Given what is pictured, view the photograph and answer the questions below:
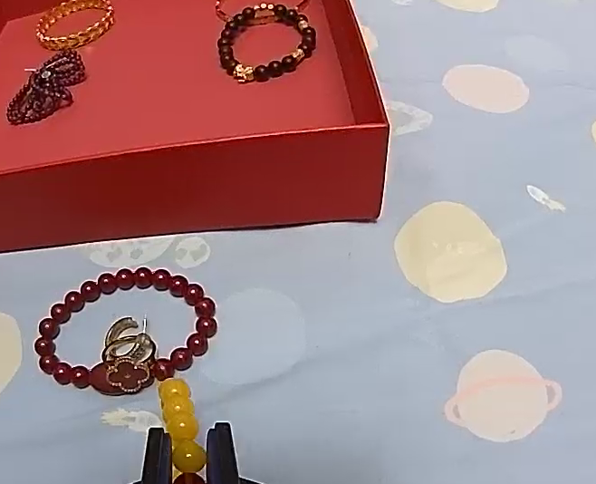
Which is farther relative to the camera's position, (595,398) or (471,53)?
(471,53)

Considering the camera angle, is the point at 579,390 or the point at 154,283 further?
the point at 154,283

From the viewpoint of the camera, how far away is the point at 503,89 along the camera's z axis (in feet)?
0.94

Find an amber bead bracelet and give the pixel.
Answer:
(184, 425)

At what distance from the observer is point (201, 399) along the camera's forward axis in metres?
0.19

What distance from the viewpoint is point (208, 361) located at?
196 mm

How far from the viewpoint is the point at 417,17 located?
334mm

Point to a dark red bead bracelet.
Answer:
(129, 278)

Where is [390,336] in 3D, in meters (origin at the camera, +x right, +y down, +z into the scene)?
(0.034, 0.033, 0.201)

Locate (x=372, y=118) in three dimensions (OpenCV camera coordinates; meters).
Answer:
(0.030, -0.048, 0.215)

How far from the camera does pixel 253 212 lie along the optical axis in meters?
0.22

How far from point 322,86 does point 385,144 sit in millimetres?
102

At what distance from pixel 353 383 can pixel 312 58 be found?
18.9cm

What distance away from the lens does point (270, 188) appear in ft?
0.70

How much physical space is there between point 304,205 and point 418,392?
0.275 feet

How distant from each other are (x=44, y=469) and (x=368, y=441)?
11.3cm

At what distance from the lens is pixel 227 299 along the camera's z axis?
0.696 feet

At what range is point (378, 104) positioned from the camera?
202mm

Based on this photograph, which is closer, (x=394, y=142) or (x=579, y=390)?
(x=579, y=390)
